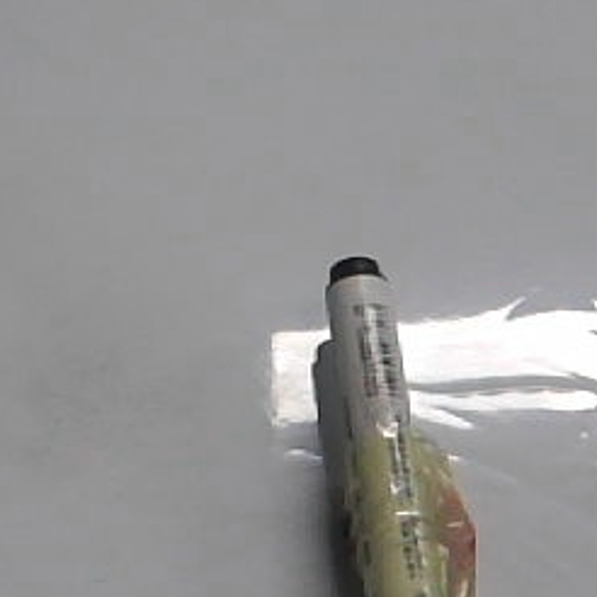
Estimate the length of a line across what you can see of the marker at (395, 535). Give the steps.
Actual span ≈ 2.9 cm
Edges: (350, 550), (466, 513)
Span in pixels = √((466 − 350)² + (550 − 513)²) = 122 px
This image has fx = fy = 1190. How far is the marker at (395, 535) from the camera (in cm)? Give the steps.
Distance from the camera = focal length × actual span / span in pixels = 1190 × 2.9 / 122 = 28.3 cm
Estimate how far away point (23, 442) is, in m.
0.302
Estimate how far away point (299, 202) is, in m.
0.330
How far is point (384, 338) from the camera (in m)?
0.286
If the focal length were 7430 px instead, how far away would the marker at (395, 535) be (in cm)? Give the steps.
Distance from the camera = focal length × actual span / span in pixels = 7430 × 2.9 / 122 = 176.6 cm
